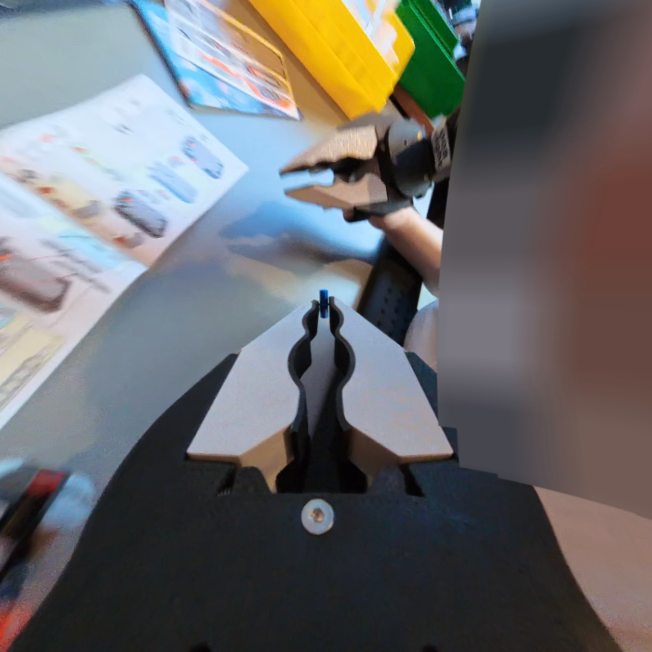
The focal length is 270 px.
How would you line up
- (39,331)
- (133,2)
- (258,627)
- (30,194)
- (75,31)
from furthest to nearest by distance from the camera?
(133,2) → (75,31) → (30,194) → (39,331) → (258,627)

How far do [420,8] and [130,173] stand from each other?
87.2cm

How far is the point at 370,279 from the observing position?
411mm

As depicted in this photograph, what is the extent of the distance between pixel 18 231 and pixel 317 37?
1.659 ft

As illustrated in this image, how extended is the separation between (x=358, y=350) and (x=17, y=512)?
125mm

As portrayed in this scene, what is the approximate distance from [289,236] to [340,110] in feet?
1.102

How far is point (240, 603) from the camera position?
0.041 meters

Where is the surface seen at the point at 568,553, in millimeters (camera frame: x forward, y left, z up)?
(183, -163, -153)

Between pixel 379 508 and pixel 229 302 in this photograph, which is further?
pixel 229 302

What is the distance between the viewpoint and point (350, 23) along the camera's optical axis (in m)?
0.406

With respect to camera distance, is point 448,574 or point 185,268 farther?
point 185,268

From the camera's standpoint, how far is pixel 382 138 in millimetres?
266

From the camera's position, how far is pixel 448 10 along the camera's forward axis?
1058 mm

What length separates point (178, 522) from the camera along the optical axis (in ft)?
0.163

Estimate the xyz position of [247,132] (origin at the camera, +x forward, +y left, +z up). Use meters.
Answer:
(0.351, 0.101, 0.249)

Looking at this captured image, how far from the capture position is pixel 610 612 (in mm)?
161

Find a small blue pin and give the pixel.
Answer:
(323, 298)

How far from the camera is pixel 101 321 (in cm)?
20.8
